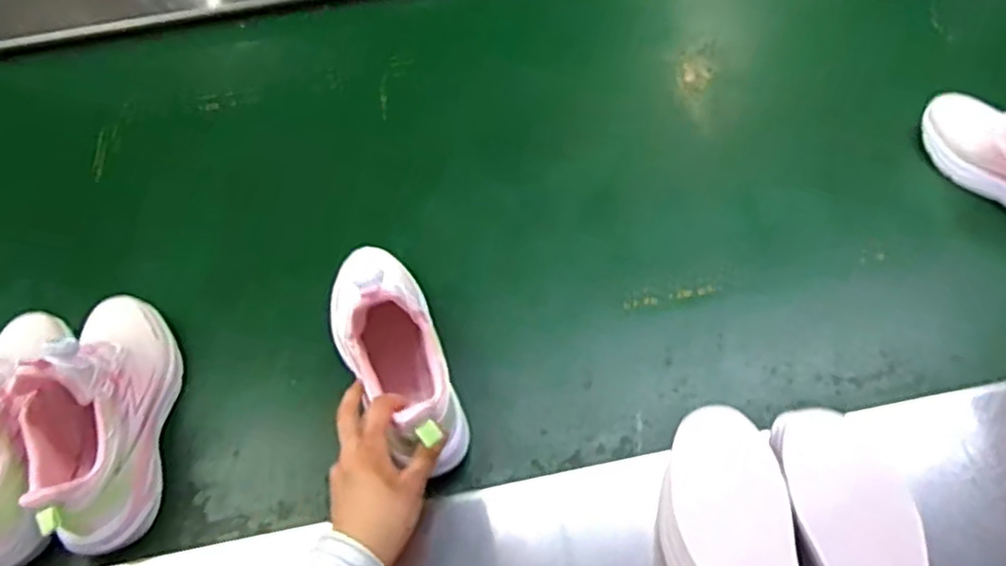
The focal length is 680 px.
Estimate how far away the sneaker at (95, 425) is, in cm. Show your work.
Edge pixels: (121, 295), (74, 554)
True size across the line of sight ≈ 23.5 cm
Apparent size = √((121 − 74)² + (554 − 295)²) = 263 px
Depth = focal length × true size / apparent size = 680 × 23.5 / 263 = 60.8 cm
